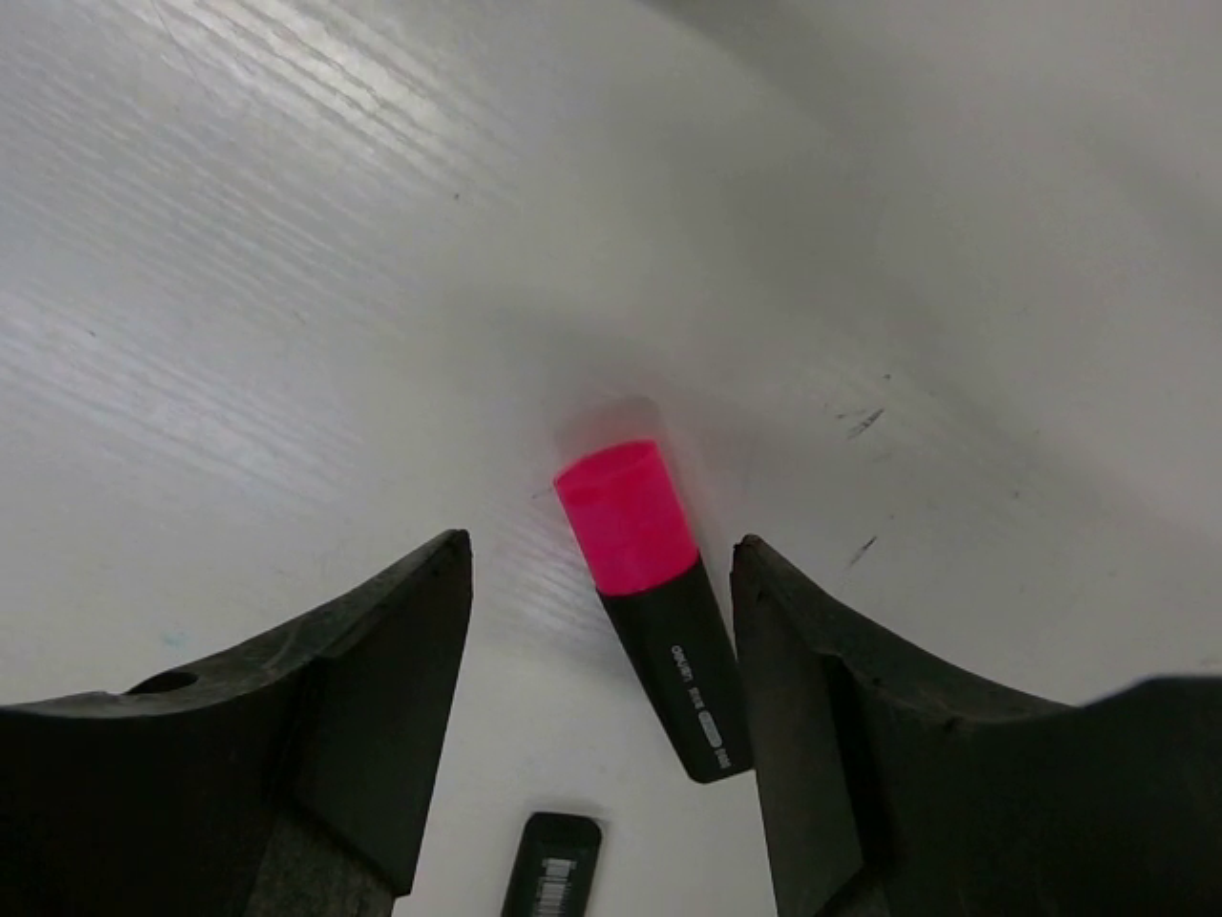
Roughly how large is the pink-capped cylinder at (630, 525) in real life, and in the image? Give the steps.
Actual span ≈ 3.5 cm
Opposite edges: (601, 452), (654, 587)
Span in pixels = √((654 - 601)² + (587 - 452)²) = 145 px
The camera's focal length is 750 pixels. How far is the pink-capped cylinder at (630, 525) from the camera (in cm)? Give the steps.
Depth = focal length · actual span / span in pixels = 750 · 3.5 / 145 = 18.1 cm
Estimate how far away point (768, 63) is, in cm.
15.4
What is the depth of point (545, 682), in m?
0.209
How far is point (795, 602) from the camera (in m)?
0.105
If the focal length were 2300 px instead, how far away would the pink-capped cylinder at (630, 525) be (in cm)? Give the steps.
Depth = focal length · actual span / span in pixels = 2300 · 3.5 / 145 = 55.5 cm
